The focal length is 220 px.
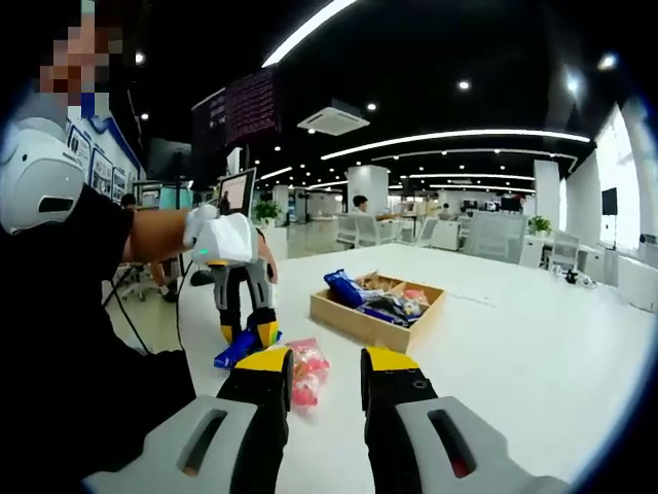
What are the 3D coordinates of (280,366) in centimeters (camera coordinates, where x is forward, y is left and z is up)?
(8.4, 2.1, -5.1)

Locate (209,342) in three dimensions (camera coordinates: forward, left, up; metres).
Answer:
(0.292, 0.192, -0.149)

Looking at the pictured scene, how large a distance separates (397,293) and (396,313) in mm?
143

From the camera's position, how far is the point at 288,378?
0.084m

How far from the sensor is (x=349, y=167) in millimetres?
5098

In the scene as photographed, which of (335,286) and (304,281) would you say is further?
(304,281)

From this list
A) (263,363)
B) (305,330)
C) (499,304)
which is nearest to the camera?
(263,363)

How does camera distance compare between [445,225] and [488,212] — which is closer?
[488,212]

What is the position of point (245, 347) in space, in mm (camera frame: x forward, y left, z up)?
(244, 105, -124)

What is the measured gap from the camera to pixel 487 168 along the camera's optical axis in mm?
4429

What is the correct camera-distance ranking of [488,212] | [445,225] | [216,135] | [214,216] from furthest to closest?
[445,225], [488,212], [216,135], [214,216]

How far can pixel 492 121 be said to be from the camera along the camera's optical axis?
2474 millimetres

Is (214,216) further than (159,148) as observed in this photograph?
No

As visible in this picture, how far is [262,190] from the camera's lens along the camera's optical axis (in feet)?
18.074

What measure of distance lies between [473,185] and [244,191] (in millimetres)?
5988

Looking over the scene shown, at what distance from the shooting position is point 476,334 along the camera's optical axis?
0.967ft

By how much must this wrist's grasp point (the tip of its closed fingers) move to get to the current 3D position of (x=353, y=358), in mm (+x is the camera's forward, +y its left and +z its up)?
(150, -25, -97)

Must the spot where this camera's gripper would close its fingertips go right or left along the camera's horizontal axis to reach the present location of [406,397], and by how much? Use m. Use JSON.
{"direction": "right", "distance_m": 0.017}

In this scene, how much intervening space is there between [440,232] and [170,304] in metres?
5.515

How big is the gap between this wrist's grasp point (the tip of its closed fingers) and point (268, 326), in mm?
163

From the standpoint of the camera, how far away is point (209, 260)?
220mm

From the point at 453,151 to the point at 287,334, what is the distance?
5430 mm

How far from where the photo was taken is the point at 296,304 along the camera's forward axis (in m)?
0.464

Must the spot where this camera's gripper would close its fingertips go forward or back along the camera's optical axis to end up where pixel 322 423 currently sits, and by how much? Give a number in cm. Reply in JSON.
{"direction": "forward", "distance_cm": 3.9}

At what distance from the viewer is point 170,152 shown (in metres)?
1.254

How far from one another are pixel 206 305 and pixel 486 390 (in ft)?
1.768

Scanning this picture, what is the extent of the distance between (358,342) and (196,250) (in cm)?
26.7
